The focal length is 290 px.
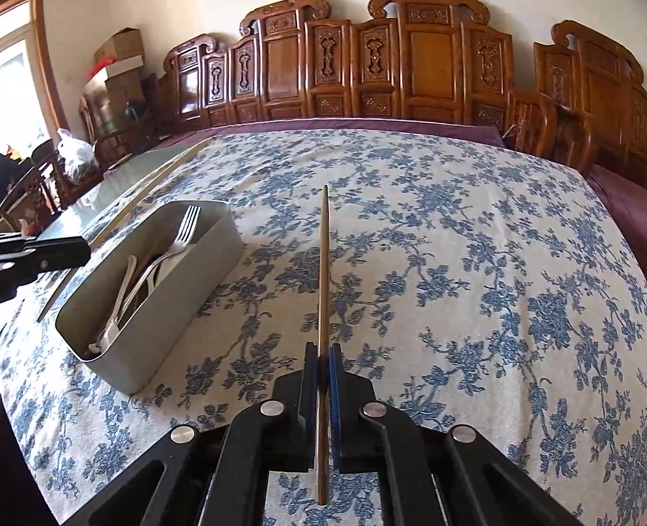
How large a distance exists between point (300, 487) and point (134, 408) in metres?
0.149

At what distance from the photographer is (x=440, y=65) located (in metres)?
0.907

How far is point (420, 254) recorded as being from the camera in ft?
0.885

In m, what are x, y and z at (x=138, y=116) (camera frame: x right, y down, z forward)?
(-1.212, -0.993, 1.419)

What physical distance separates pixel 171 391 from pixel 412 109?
125.7cm

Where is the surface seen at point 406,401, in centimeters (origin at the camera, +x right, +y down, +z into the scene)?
(5.5, 8.9, 16.5)

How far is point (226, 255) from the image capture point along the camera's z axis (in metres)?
0.273

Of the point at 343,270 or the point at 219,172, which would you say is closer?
the point at 343,270

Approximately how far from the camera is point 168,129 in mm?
1668

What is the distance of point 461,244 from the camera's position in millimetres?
273

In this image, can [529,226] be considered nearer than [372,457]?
No

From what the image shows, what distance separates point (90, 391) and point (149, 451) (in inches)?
9.00

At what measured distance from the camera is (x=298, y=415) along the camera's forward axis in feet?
0.251

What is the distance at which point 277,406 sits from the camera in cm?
7.6

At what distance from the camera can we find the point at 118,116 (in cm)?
139.0

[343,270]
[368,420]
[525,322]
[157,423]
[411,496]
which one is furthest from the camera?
[343,270]

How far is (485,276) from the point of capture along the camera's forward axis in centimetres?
23.7

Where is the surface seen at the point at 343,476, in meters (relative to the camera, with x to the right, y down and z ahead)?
(0.012, 0.124, 0.133)

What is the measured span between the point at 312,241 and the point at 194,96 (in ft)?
5.779

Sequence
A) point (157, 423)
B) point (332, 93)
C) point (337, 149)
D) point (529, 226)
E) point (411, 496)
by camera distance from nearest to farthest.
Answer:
1. point (411, 496)
2. point (157, 423)
3. point (529, 226)
4. point (337, 149)
5. point (332, 93)

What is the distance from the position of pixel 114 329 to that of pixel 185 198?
303 mm

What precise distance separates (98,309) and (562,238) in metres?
0.549
